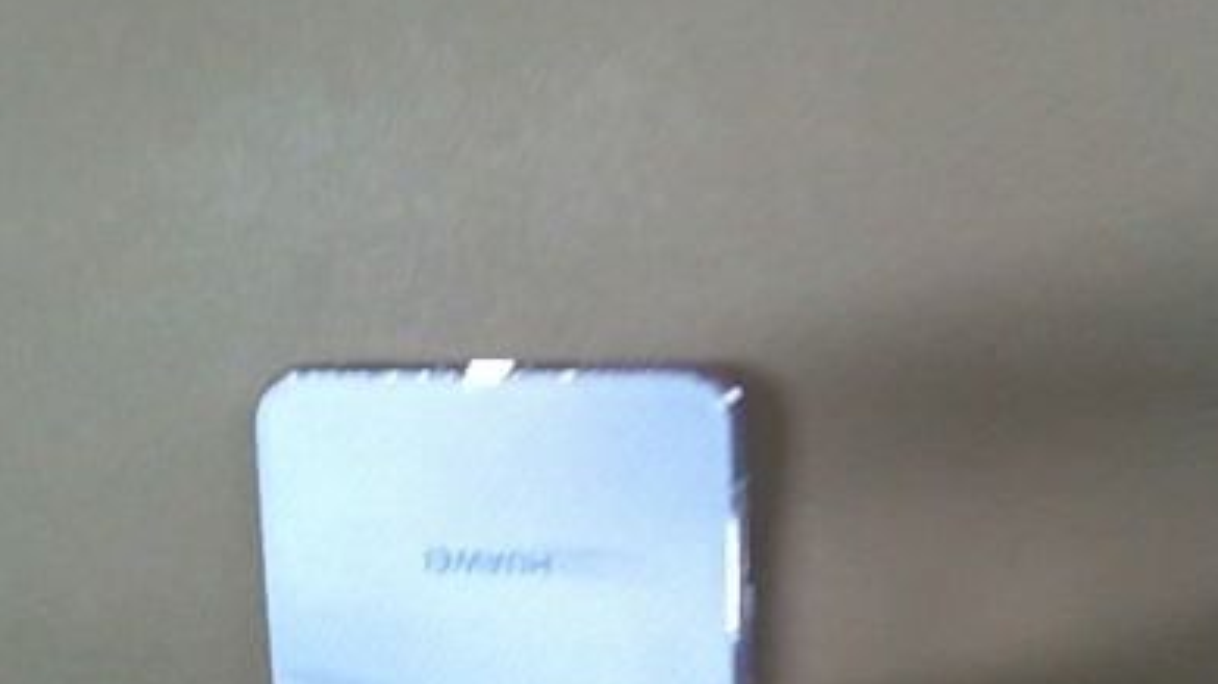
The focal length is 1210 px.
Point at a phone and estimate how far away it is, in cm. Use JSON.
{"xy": [507, 541], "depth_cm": 18.4}
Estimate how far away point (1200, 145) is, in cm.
18.5
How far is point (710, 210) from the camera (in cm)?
19.1
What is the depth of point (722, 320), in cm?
19.3
